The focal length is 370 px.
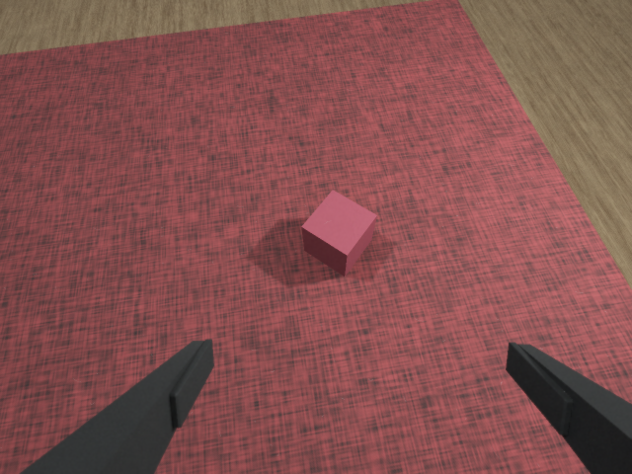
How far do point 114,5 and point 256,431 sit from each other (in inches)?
100.51

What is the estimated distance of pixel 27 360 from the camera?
378 millimetres

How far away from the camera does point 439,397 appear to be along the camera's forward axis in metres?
0.353

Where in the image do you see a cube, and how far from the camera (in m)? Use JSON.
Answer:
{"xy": [338, 232], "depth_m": 0.375}

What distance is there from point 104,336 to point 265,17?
6.843 ft

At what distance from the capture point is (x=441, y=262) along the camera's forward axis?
16.44 inches

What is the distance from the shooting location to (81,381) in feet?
1.205

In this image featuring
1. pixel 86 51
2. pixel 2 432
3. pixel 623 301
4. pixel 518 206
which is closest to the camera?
pixel 2 432

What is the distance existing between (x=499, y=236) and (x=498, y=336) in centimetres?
11.7

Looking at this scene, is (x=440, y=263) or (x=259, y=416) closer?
(x=259, y=416)

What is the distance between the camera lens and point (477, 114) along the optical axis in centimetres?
52.1

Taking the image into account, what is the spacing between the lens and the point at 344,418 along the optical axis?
346 mm

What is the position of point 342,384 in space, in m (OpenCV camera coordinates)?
(0.025, 0.143, 0.360)

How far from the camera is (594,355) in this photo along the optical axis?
36.7 cm

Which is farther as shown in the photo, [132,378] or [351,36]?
[351,36]

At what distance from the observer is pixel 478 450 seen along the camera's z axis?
332 mm

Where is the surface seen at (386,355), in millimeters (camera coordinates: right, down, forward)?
(70, 118, 372)

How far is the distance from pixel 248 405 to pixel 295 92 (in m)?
0.423
